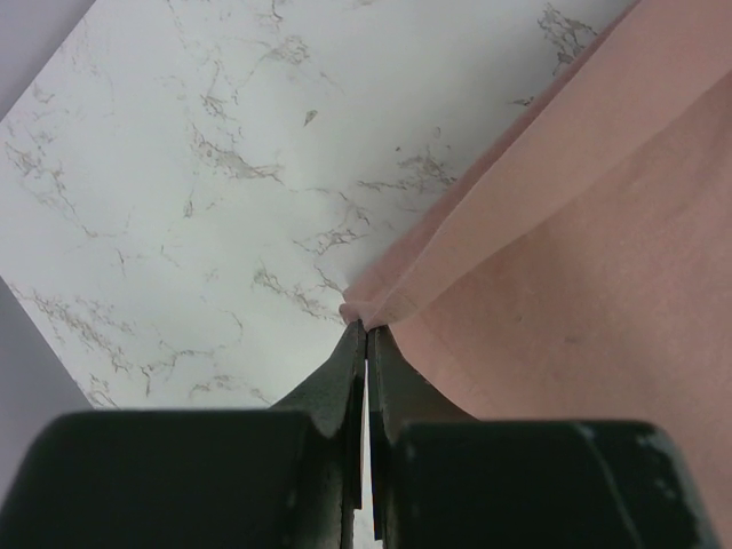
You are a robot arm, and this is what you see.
Report the point-to-point distance between the pink cloth near (595,253) and the point at (466,488). Give it in centimeters. No need to be exact.
about 26 cm
How far is the point at (435,97) located from the point at (158,294) (centimeters)? No need to be exact.
about 24 cm
Estimate the real-world distance between the point at (303,378) and the point at (458,166). Give it in centimeters. No need to be exact.
about 18 cm
